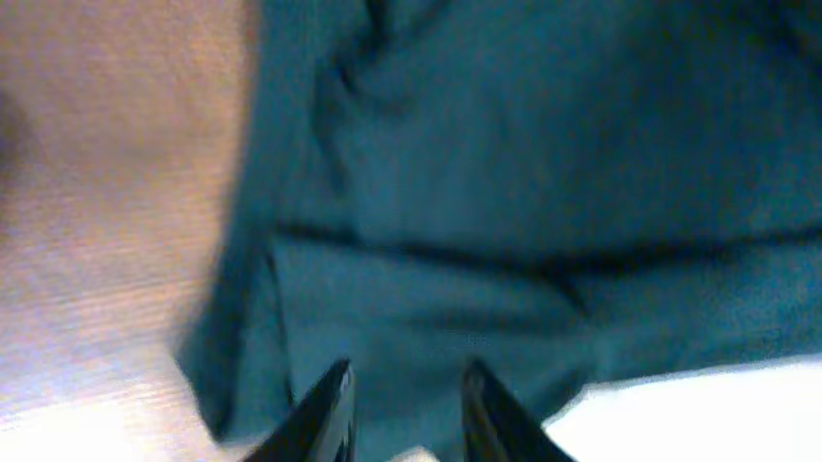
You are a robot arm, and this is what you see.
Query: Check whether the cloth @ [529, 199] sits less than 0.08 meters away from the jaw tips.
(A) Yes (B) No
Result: B
